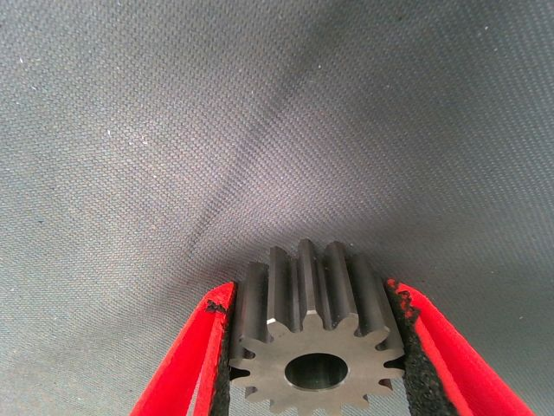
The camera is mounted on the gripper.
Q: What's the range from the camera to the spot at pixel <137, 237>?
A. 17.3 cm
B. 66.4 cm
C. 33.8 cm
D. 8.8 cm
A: D
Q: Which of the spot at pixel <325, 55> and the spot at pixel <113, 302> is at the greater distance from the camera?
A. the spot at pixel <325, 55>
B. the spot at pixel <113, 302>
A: B
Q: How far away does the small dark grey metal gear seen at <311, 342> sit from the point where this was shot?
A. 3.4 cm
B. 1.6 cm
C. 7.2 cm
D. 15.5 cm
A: C
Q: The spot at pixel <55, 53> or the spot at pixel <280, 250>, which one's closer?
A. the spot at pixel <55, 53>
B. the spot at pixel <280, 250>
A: A
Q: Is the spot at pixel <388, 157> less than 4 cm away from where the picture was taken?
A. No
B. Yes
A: A
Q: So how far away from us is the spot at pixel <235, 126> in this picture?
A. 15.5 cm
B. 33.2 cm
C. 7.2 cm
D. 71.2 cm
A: C
